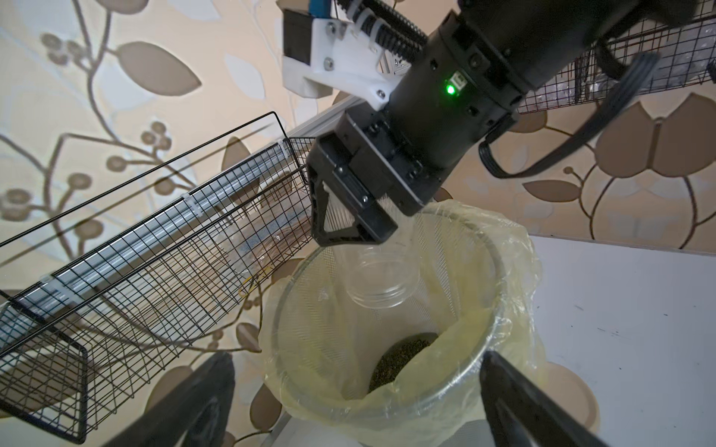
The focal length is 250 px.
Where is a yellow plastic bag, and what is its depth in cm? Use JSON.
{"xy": [324, 339], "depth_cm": 36.3}
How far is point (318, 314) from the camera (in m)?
0.361
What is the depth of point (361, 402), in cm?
18.9
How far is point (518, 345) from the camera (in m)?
0.191
